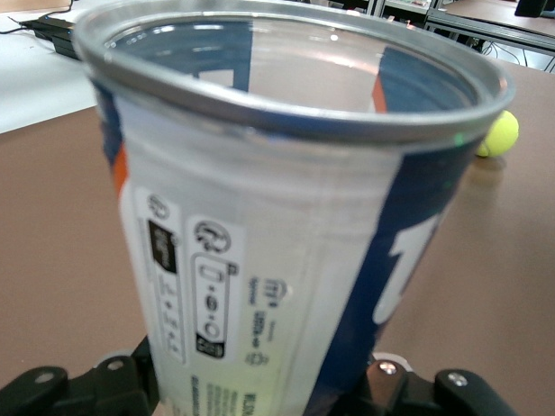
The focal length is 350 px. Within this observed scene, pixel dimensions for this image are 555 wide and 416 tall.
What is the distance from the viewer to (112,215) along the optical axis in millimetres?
326

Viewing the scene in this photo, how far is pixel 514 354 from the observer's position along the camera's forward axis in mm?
260

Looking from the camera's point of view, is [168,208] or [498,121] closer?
[168,208]

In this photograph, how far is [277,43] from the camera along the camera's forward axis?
0.398ft

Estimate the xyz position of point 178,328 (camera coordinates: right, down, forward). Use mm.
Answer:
(-24, 30, 85)

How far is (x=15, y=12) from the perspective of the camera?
0.824 metres

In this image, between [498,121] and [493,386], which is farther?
[498,121]

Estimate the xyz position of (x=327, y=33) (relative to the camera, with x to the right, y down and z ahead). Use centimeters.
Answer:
(1.7, -5.9, 11.7)

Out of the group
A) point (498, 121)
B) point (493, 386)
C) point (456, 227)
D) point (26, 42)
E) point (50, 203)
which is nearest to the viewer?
point (493, 386)

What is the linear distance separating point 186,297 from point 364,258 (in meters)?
0.040

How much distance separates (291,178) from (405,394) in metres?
0.079

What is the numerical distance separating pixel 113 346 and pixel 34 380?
139 millimetres

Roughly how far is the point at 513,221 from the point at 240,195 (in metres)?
0.432

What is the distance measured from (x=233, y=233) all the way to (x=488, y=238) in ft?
1.239

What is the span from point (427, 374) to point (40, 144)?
456 millimetres

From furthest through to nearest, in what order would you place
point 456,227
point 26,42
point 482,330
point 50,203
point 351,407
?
point 26,42 → point 456,227 → point 50,203 → point 482,330 → point 351,407

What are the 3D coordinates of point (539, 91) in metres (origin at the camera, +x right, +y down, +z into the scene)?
(0.610, -0.272, 0.805)

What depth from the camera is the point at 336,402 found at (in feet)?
0.318

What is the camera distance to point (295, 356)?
8.3 cm

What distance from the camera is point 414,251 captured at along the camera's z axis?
0.075m

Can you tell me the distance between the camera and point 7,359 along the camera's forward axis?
0.708 ft

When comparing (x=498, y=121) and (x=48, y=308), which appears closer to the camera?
(x=48, y=308)

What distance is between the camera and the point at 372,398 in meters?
0.093
